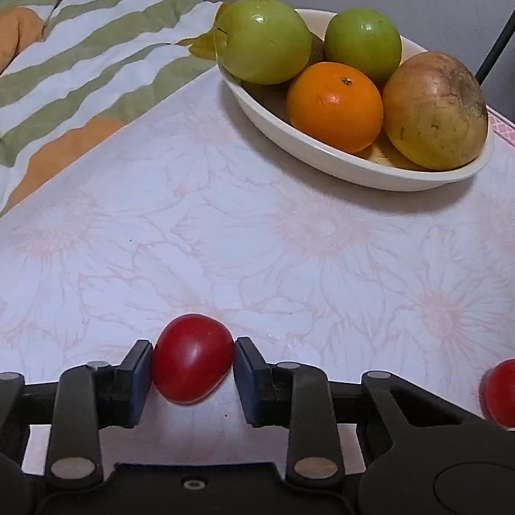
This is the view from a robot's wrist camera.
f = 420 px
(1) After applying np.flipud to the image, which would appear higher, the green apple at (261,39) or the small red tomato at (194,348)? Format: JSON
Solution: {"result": "the small red tomato"}
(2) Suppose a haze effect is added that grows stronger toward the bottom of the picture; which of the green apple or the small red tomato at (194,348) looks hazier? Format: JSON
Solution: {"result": "the small red tomato"}
